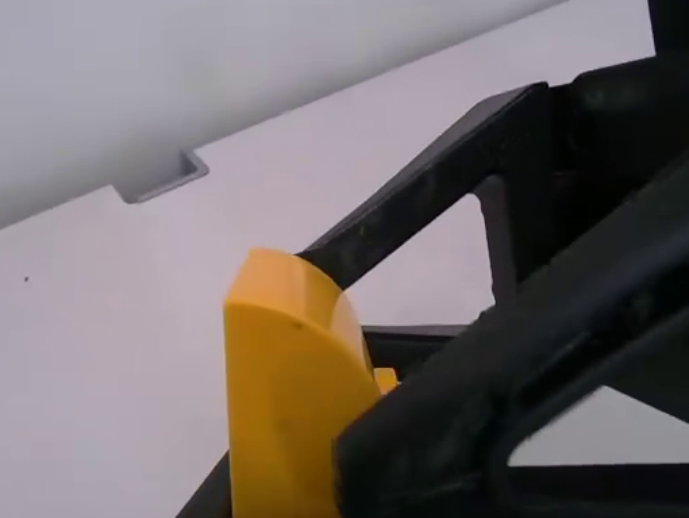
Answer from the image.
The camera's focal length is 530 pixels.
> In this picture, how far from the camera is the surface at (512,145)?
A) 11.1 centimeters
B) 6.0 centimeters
A
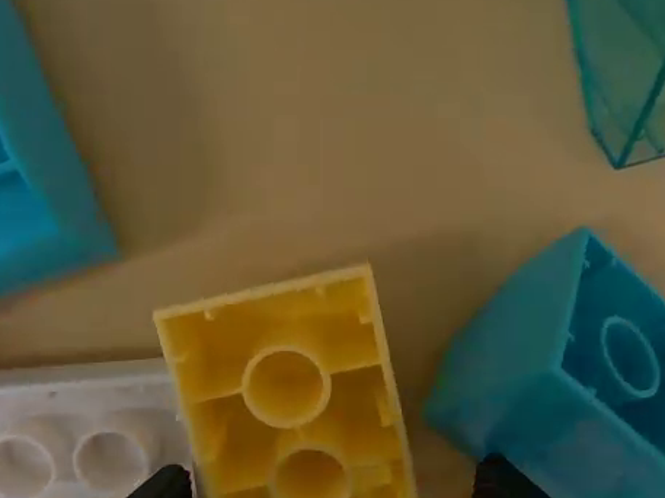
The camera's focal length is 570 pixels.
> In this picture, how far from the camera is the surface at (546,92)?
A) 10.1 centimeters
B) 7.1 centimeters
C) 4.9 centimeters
A
